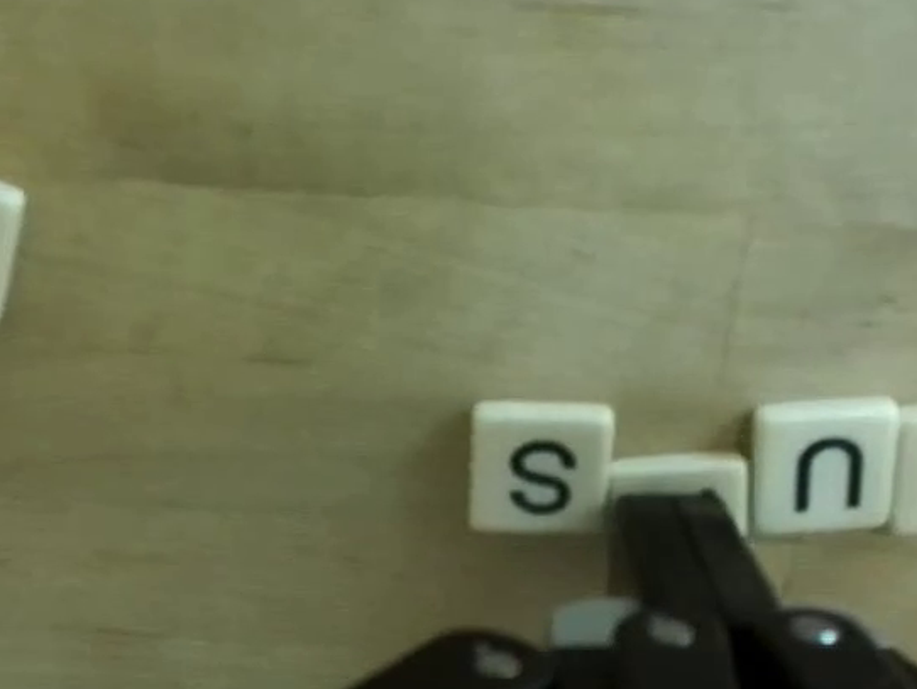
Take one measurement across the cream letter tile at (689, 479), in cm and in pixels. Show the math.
Actual span ≈ 1.9 cm
Opposite edges: (616, 460), (748, 496)
Span in the image = √((748 - 616)² + (496 - 460)²) = 137 px
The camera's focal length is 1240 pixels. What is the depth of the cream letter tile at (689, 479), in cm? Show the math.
Distance from the camera = focal length × actual span / span in the image = 1240 × 1.9 / 137 = 17.2 cm
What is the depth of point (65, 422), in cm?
16.8
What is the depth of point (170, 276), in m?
0.16
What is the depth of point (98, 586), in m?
0.18
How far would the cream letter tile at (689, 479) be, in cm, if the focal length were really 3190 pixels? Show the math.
Distance from the camera = focal length × actual span / span in the image = 3190 × 1.9 / 137 = 44.2 cm
